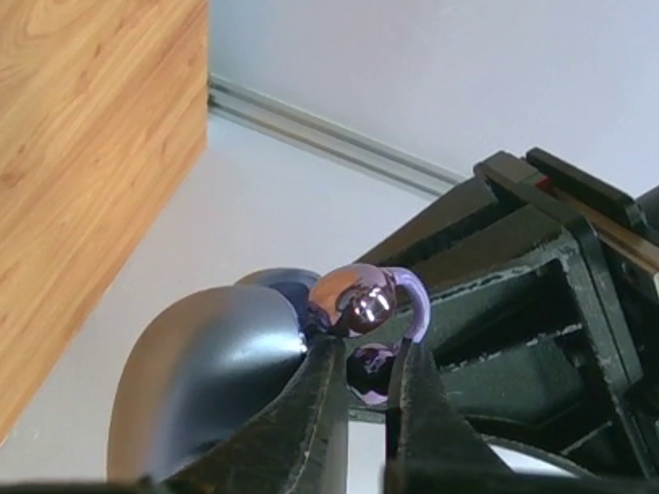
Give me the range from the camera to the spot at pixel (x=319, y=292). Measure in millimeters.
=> Roughly 141 mm from the viewpoint.
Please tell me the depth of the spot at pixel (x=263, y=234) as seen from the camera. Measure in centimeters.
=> Around 78.1 cm.
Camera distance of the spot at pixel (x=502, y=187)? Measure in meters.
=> I'd estimate 0.177 m.
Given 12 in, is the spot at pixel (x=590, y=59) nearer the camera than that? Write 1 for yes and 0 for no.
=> 0
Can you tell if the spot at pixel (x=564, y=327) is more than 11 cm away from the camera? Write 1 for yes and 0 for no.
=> 1
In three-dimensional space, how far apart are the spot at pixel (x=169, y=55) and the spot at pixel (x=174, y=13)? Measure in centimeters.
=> roughly 3.9 cm
